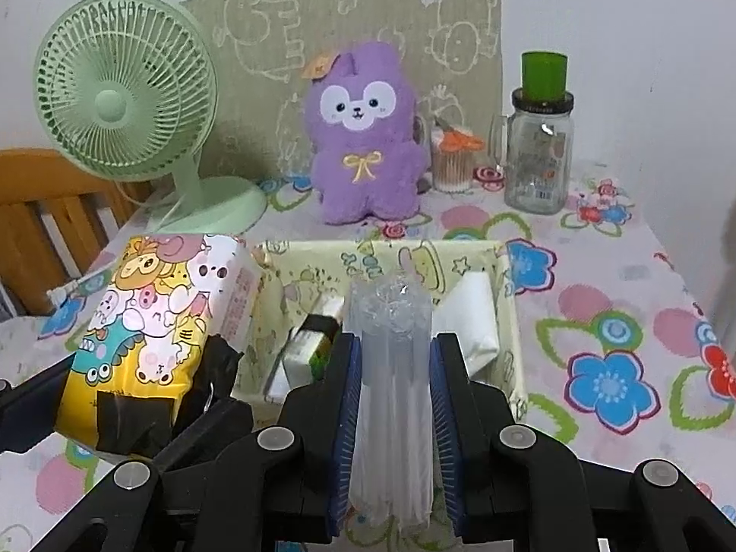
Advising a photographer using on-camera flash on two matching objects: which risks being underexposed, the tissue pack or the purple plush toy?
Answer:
the purple plush toy
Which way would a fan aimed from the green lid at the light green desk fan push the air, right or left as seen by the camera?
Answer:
left
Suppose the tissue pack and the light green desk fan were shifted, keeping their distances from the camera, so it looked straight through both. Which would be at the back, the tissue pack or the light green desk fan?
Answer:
the light green desk fan
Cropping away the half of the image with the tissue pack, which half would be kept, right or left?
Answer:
right
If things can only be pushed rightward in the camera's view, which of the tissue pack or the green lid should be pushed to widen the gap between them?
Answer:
the green lid
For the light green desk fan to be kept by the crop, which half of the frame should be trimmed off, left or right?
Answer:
right
